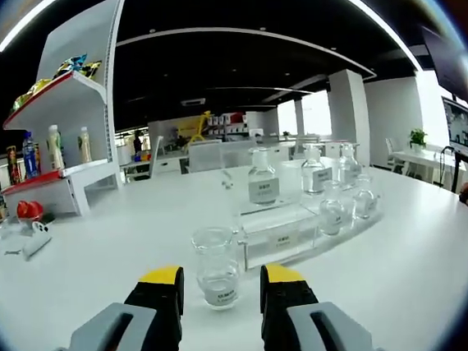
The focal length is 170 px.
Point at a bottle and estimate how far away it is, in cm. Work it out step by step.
Position in the image: (263, 181)
Edge pixels: (262, 148), (264, 204)
Span in pixels = √((264 - 262)² + (204 - 148)²) = 56 px
Real span ≈ 8.6 cm
Depth = focal length · real span / span in pixels = 170 · 8.6 / 56 = 26.1 cm
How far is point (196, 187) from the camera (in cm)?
68.0
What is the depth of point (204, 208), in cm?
46.3
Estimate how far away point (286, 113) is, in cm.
502.0
